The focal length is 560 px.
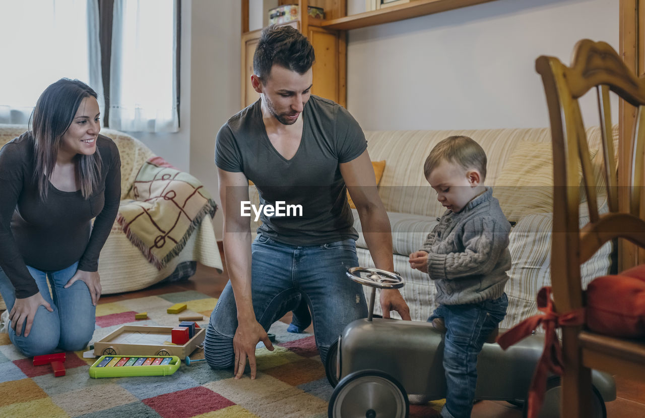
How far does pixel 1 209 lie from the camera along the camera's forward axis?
174 centimetres

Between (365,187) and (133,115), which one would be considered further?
(133,115)

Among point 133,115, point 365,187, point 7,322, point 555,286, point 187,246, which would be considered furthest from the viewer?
point 133,115

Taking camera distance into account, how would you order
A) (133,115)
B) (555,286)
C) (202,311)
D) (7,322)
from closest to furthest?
(555,286) < (7,322) < (202,311) < (133,115)

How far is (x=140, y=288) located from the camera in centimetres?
291

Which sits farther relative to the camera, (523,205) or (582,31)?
(582,31)

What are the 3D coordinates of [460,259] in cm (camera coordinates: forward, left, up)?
(129, -32, -12)

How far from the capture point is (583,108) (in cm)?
286

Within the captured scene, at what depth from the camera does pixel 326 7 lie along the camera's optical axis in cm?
414

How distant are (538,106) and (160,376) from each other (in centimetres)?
237

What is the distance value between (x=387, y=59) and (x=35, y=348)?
2859 mm

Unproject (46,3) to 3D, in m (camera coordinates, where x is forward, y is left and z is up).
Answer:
(3.61, 1.77, 1.32)

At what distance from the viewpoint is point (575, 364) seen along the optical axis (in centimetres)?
81

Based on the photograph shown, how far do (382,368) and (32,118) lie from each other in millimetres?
1405

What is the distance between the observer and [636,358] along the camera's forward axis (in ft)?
2.42

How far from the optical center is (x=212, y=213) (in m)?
3.14

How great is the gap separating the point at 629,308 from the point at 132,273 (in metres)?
2.53

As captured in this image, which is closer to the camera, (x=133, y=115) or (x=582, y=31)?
(x=582, y=31)

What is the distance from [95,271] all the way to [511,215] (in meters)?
1.66

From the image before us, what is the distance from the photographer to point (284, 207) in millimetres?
1817

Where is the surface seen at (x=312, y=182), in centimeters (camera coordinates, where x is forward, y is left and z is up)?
(175, 3, 8)

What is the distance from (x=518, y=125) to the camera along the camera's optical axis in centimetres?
313

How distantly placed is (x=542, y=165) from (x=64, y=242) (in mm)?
1940
